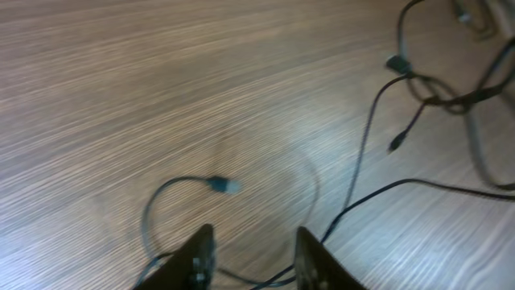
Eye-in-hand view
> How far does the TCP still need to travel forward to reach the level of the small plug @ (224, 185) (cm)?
16.3
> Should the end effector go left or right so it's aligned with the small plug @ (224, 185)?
left
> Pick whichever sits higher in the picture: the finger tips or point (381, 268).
the finger tips
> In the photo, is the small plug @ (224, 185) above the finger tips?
yes
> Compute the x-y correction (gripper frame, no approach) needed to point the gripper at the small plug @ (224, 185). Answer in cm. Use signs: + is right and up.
(-3.6, -9.0)
